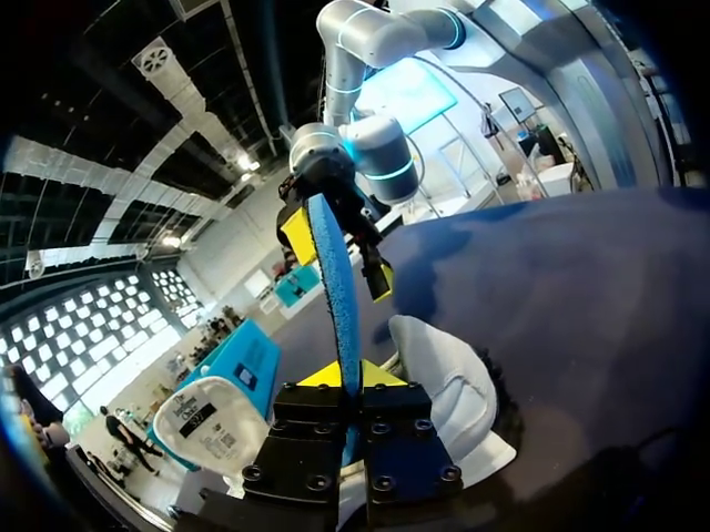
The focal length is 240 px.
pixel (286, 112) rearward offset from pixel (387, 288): 5.22m
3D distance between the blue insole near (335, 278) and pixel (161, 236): 9.03m
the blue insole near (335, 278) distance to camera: 0.08m
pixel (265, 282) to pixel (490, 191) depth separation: 4.00m
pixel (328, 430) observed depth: 0.07m
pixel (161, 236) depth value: 6.07m
